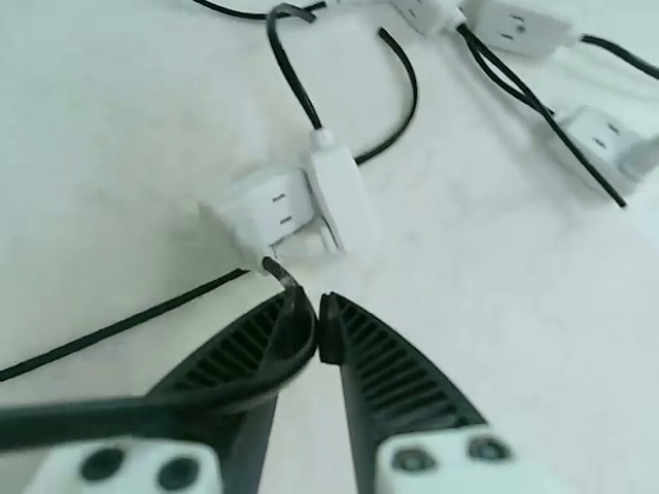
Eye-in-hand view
How far away does the white two-prong plug at column 339, row 197 sit from the point where this was shot, in inches? Round it.
Answer: Roughly 8 in.
The white two-prong plug at column 339, row 197 to the spot at pixel column 111, row 260, how far, in inches? Round it.
Answer: Roughly 5 in.
Now determine: the spot at pixel column 455, row 141 or the spot at pixel column 587, row 424, which is farther from the camera?
Answer: The spot at pixel column 455, row 141.
At what distance from the camera does the spot at pixel column 111, row 260 appear, in inches? Round it.
Answer: Roughly 9 in.
